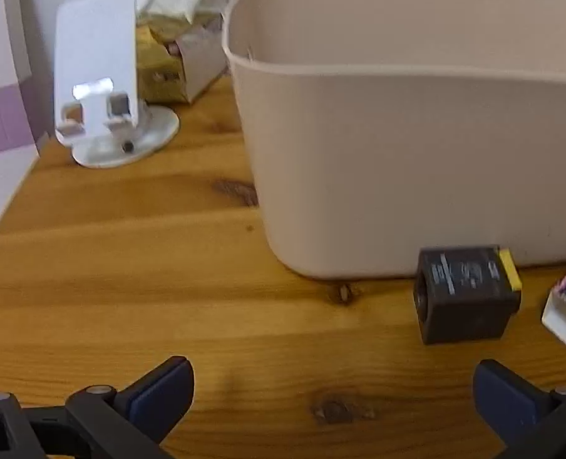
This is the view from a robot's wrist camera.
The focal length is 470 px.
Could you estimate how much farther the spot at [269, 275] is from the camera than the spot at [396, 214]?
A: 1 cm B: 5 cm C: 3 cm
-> B
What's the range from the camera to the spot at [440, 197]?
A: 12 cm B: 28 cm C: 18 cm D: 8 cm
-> C
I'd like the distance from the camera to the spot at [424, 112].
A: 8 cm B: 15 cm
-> B
